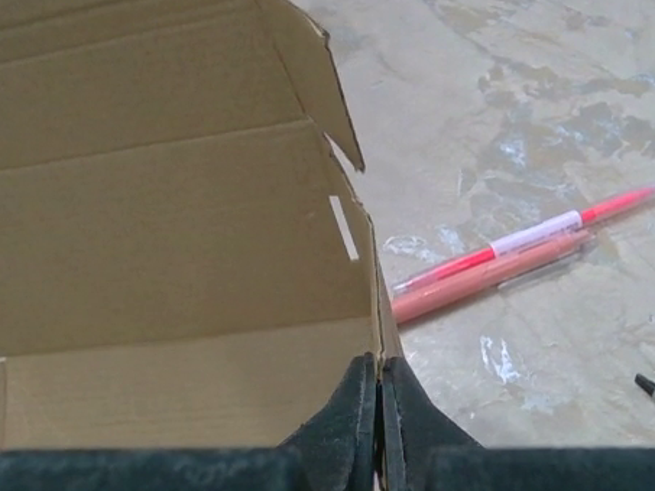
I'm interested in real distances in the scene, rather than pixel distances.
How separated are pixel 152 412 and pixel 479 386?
5.32 inches

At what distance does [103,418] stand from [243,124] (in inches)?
5.19

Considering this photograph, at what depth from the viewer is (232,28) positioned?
0.603 feet

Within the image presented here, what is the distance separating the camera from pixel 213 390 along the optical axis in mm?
250

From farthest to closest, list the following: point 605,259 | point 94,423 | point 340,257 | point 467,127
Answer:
point 467,127, point 605,259, point 94,423, point 340,257

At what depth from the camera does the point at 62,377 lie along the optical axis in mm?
264

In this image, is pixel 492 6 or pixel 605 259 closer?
pixel 605 259

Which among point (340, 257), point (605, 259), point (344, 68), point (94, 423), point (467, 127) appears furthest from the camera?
point (344, 68)

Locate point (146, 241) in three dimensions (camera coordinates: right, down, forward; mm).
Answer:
(-64, -1, 234)

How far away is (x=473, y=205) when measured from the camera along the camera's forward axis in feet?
1.084

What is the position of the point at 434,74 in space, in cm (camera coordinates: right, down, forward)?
(7.0, -11.1, 40.1)

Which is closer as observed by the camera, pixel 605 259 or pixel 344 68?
pixel 605 259

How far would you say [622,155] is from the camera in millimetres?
332

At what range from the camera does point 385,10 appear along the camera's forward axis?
1.493 ft

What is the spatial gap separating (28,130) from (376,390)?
155 millimetres

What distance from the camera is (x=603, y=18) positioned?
0.408 m

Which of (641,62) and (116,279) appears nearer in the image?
(116,279)

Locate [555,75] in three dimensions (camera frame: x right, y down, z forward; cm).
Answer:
(14.3, -10.7, 38.1)

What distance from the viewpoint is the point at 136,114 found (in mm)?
205

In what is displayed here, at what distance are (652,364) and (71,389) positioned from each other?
243 millimetres

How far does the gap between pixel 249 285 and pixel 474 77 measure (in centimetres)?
23.0

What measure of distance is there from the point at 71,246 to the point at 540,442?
197 mm

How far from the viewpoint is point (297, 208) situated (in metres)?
0.222
